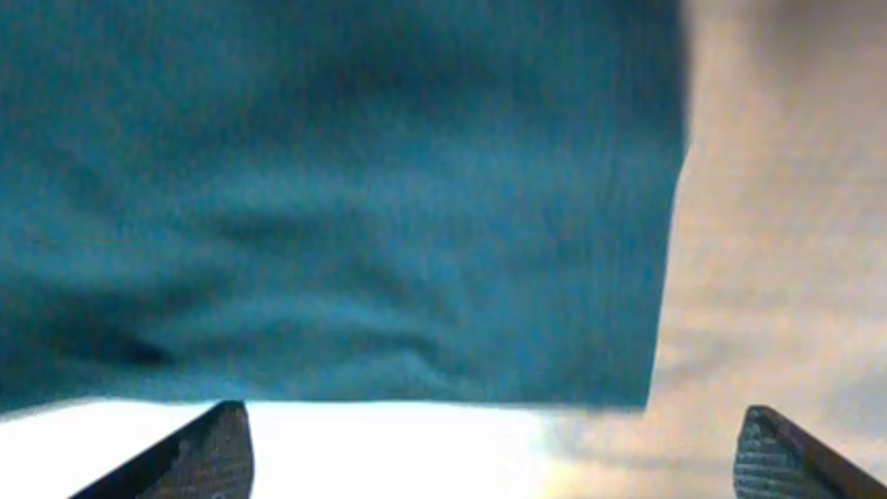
Is 5.5 inches more than the distance from the fingertips to the garment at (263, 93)?

Yes

